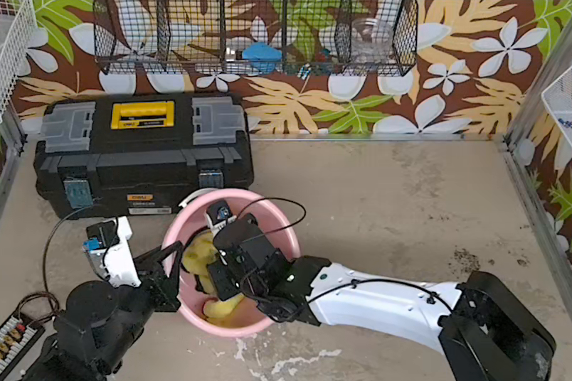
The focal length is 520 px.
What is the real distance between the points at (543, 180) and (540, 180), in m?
0.015
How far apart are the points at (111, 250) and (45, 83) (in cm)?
64.9
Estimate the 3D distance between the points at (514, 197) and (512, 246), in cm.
14.5
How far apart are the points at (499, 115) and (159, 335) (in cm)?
92.5
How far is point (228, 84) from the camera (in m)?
1.161
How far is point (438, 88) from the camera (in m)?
1.166
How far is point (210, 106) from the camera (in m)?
1.033
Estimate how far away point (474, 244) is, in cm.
105.6
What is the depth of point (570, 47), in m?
1.053
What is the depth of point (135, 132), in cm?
101.2
